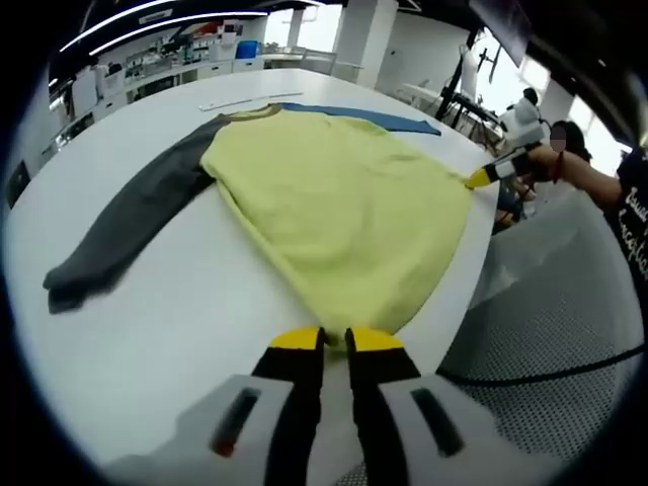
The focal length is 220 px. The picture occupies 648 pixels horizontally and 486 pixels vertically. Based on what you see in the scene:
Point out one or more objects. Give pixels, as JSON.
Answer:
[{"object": "white table", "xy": [143, 334]}]

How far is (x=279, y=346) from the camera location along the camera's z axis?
91 mm

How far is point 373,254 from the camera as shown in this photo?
7.35 inches

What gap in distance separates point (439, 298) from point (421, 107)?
104.02 inches

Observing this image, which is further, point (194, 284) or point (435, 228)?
point (435, 228)

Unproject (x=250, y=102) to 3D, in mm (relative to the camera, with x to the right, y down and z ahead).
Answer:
(-200, -328, 413)

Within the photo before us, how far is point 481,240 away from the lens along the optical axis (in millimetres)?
237

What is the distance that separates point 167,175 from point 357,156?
0.263 m

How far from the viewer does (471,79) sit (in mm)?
640

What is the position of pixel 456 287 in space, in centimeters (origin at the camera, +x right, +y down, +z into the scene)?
(12.0, 4.7, 18.1)

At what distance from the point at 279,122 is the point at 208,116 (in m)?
0.174

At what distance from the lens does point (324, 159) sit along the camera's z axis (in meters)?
0.272

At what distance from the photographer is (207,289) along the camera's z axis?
5.37 inches

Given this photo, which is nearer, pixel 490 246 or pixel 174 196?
pixel 174 196

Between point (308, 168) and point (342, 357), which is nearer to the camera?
point (342, 357)

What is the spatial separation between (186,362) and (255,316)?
6.3 cm

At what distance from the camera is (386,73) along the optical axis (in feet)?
13.169

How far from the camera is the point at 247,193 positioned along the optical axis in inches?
7.81
